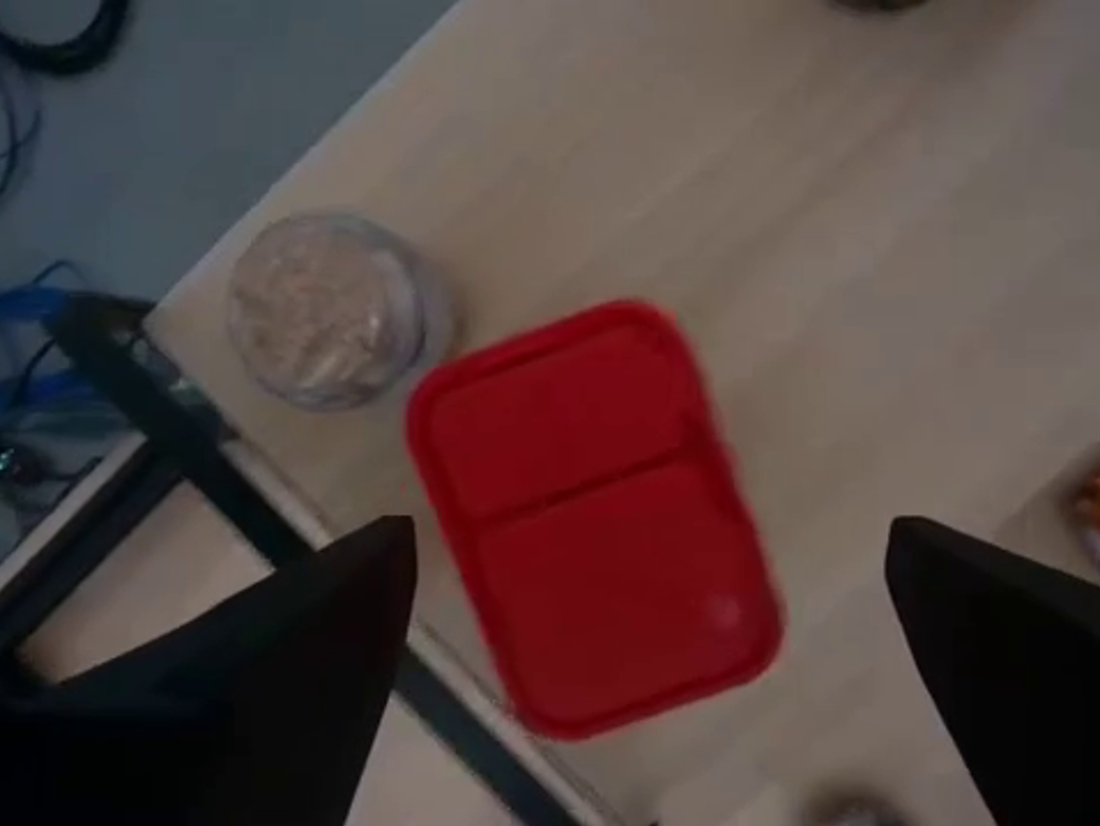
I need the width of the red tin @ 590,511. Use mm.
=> Around 47 millimetres, I'd say.
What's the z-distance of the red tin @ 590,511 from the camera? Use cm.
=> It's about 11.8 centimetres away.
